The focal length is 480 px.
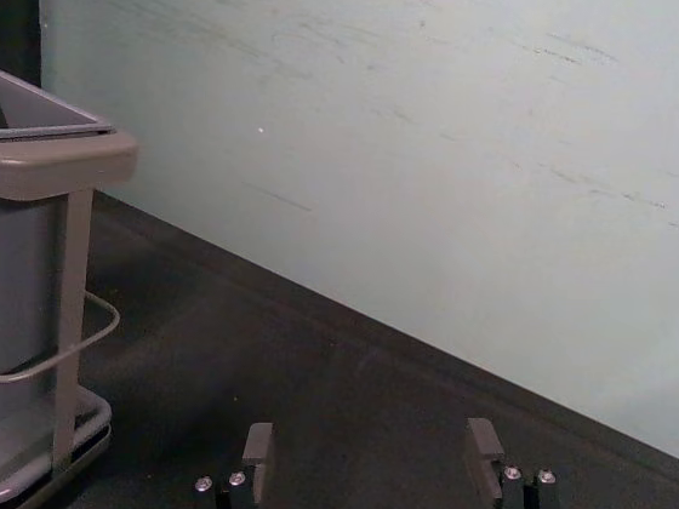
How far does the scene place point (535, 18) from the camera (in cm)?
57.0

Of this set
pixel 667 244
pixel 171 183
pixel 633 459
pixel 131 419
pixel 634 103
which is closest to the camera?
pixel 131 419

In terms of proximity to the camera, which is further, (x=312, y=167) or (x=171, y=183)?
(x=171, y=183)

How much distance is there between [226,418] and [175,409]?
31 mm

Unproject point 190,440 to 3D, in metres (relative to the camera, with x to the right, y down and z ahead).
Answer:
(-0.085, 0.106, 0.269)

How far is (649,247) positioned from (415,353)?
41.4cm

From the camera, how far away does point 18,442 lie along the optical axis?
0.198m

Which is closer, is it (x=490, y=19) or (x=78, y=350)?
(x=78, y=350)

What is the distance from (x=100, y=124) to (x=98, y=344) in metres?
0.193

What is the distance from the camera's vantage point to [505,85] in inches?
23.78

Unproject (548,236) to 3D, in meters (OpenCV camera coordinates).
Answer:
(0.286, -0.024, 0.652)

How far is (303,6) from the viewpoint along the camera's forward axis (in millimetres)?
648

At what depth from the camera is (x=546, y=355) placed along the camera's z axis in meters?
0.712

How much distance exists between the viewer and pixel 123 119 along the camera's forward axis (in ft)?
2.610

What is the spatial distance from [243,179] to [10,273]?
0.626 metres

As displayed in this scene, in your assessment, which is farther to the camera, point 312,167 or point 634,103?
point 312,167

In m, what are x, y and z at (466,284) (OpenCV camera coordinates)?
(0.188, 0.044, 0.712)

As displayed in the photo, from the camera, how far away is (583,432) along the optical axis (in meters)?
0.363

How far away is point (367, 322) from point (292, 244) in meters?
0.383

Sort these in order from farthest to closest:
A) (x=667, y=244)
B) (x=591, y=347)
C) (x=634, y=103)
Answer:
(x=591, y=347) > (x=667, y=244) > (x=634, y=103)

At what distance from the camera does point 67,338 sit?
7.14 inches

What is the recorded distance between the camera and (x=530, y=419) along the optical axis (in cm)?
35.9

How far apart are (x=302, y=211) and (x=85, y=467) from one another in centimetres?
55.2
